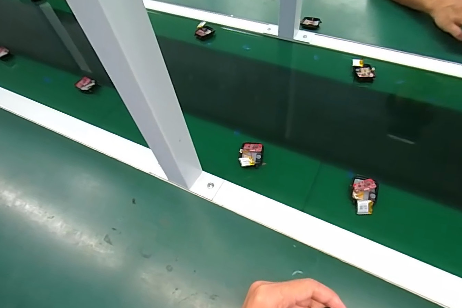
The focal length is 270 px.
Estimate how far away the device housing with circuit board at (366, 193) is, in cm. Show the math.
Edges: (364, 176), (364, 214)
Real span: about 5.6 cm
Apparent span = 214 - 176 = 38 px
Depth = focal length * real span / apparent span = 270 * 5.6 / 38 = 39.8 cm
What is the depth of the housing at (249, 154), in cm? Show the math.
Edges: (238, 153), (263, 153)
Real span: about 4.1 cm
Apparent span = 263 - 238 = 25 px
Depth = focal length * real span / apparent span = 270 * 4.1 / 25 = 44.3 cm
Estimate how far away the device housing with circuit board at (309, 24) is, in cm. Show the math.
Edges: (300, 20), (321, 23)
Real span: about 5.1 cm
Apparent span = sqrt((321 - 300)^2 + (23 - 20)^2) = 21 px
Depth = focal length * real span / apparent span = 270 * 5.1 / 21 = 65.6 cm
